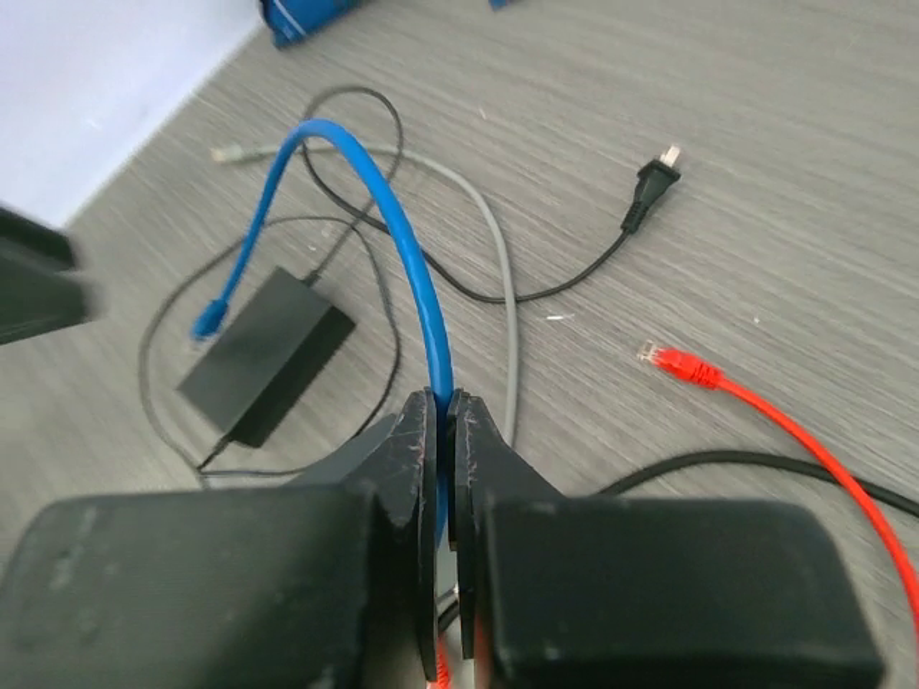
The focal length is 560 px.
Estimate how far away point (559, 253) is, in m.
0.36
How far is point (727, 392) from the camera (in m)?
0.30
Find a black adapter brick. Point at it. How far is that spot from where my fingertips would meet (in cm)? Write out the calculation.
Where the fingertips would meet: at (451, 411), depth ~ 14.9 cm
Black adapter brick: at (244, 386), depth ~ 34.3 cm
Forward = object depth - fingertip depth = 34.3 - 14.9 = 19.4 cm
Right of the fingertips ~ -13.0 cm
Down from the fingertips ~ 0.8 cm
Total distance = sqrt(forward**2 + right**2 + down**2) = sqrt(19.4**2 + (-13.0)**2 + 0.8**2) = 23.4 cm
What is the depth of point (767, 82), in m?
0.36
